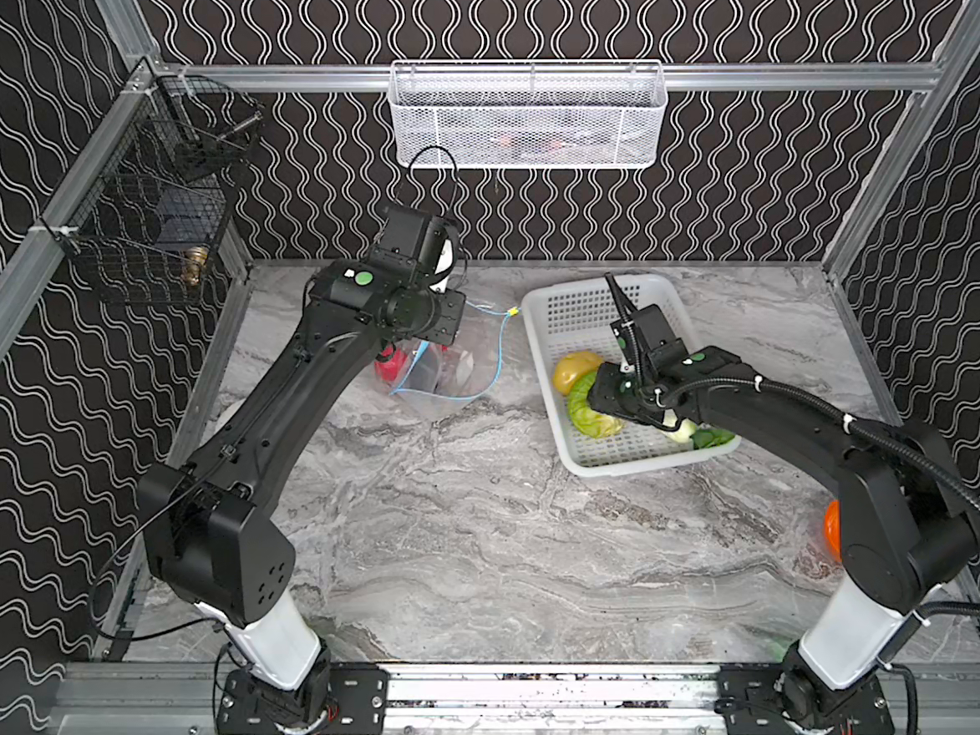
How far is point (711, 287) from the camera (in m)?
1.20
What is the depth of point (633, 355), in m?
0.74
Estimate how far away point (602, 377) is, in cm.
83.6
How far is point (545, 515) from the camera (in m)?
0.91
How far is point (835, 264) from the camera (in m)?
1.24
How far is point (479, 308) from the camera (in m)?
0.83
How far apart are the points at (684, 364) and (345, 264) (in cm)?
37.2
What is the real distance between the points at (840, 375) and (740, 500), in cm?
32.2
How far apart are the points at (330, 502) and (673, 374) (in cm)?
55.1
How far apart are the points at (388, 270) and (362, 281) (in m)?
0.06
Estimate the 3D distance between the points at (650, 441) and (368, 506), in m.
0.44
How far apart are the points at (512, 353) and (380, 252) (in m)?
0.51
